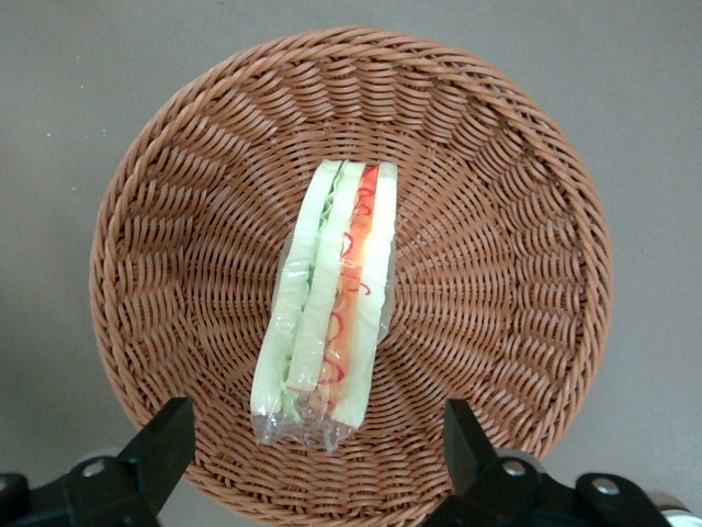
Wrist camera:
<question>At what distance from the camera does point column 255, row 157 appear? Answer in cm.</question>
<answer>26.7</answer>
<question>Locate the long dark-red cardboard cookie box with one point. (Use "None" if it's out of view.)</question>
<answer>None</answer>
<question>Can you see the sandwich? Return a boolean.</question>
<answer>True</answer>
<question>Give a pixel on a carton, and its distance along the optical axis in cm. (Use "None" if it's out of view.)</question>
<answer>None</answer>
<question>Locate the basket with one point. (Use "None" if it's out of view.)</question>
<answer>column 494, row 220</answer>
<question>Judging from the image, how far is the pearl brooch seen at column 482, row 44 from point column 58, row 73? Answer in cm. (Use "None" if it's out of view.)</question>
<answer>None</answer>
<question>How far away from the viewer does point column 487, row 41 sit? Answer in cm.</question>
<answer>26.9</answer>
